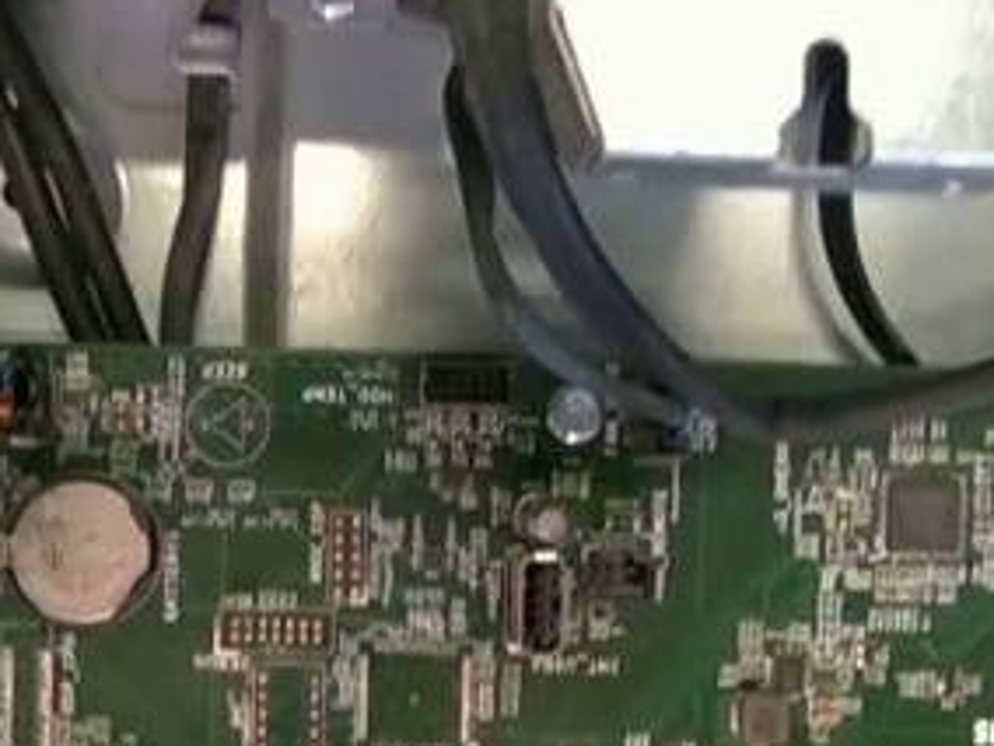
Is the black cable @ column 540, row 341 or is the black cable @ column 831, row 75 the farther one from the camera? the black cable @ column 540, row 341
